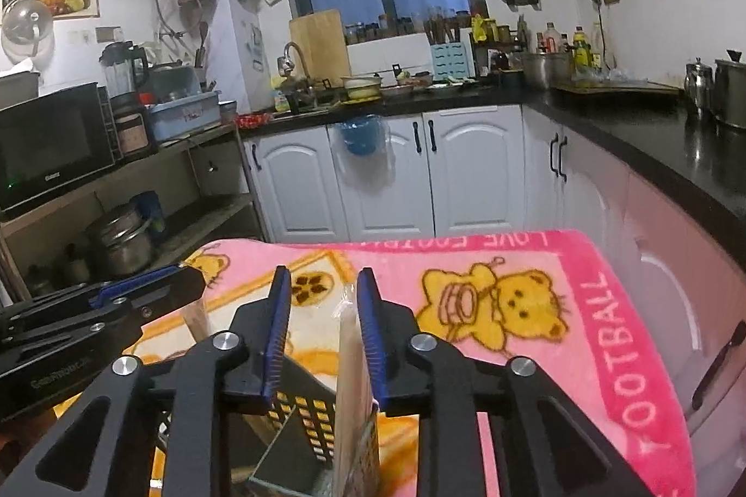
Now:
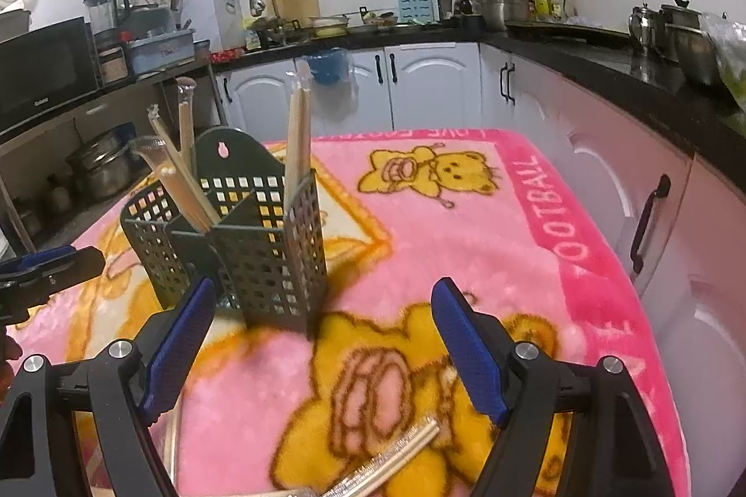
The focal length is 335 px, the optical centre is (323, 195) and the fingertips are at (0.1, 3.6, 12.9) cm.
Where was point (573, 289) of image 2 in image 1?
[638, 470]
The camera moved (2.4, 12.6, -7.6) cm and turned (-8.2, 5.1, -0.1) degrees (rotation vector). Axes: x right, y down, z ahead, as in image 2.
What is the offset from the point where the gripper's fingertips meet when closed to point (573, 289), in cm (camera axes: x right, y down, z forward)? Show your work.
Same point in image 1: (638, 470)
Lens distortion: too large to triangulate
Depth ≈ 22.8 cm
Right of the camera ≈ 22.4 cm
Down from the camera ≈ 8.4 cm
Offset = (right, down, depth) − fingertips = (22.4, 8.4, 22.8) − (0.1, 3.6, 12.9) = (22.3, 4.8, 9.9) cm
Would the fingertips close on that exact spot? no
